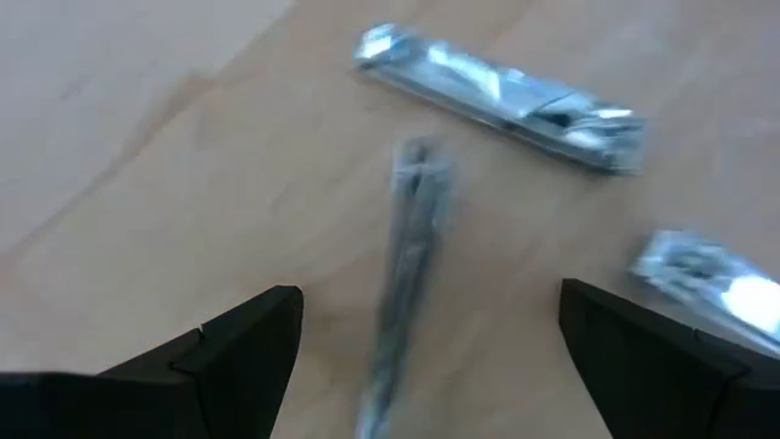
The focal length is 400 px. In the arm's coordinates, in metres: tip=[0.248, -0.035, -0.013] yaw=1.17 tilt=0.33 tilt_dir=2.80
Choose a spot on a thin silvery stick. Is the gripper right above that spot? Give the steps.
Thin silvery stick: at (408, 268)
Where the gripper would land: (429, 291)
Error right in the picture ≈ -0.006 m
Error up in the picture ≈ 0.006 m
Picture right, in the arm's axes = (cos(yaw), sin(yaw)) = (cos(1.17), sin(1.17)) = (0.390, 0.921)
Picture up, in the arm's axes = (-sin(yaw), cos(yaw)) = (-0.921, 0.390)
Move = error right × picture right + error up × picture up = -0.006 × (0.390, 0.921) + 0.006 × (-0.921, 0.390) = (-0.008, -0.003) m
Target = tip + move = (0.248, -0.035) + (-0.008, -0.003) = (0.240, -0.038) m
Length of the move = √((-0.008)² + (-0.003)²) = 0.009 m
Lined up (within 0.02 m)? 0.009 < 0.02, so yes
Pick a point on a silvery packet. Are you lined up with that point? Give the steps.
Silvery packet: at (500, 99)
Where the gripper would land: (429, 291)
Error right in the picture ≈ 0.018 m
Error up in the picture ≈ 0.051 m
Picture right, in the arm's axes = (cos(yaw), sin(yaw)) = (cos(1.17), sin(1.17)) = (0.390, 0.921)
Picture up, in the arm's axes = (-sin(yaw), cos(yaw)) = (-0.921, 0.390)
Move = error right × picture right + error up × picture up = 0.018 × (0.390, 0.921) + 0.051 × (-0.921, 0.390) = (-0.040, 0.036) m
Target = tip + move = (0.248, -0.035) + (-0.040, 0.036) = (0.208, 0.001) m
Length of the move = √((-0.040)² + 0.036²) = 0.054 m
Lined up (within 0.02 m)? 0.054 ≥ 0.02, so no
